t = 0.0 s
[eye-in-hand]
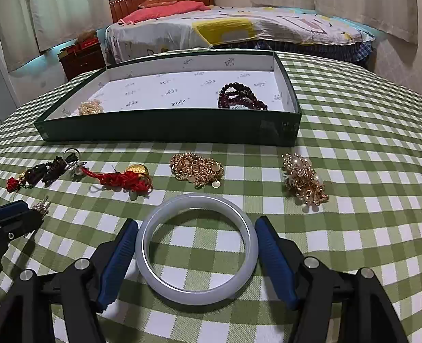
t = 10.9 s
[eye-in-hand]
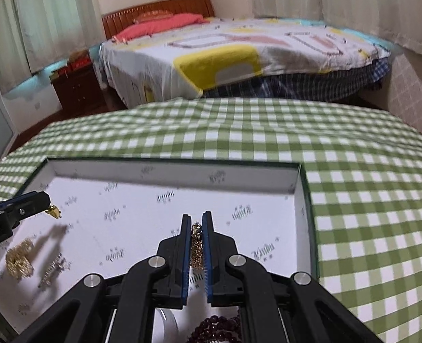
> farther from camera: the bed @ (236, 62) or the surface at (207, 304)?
bed @ (236, 62)
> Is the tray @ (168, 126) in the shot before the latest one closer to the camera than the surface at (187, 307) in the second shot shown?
No.
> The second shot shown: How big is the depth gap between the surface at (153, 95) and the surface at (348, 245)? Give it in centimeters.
42.8
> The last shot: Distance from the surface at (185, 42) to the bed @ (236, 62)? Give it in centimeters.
26.8
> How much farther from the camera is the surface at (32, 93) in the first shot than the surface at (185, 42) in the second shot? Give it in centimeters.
110.4
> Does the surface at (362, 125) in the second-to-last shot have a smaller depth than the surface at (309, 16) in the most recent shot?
Yes.
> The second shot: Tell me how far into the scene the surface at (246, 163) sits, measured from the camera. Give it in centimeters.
18.5
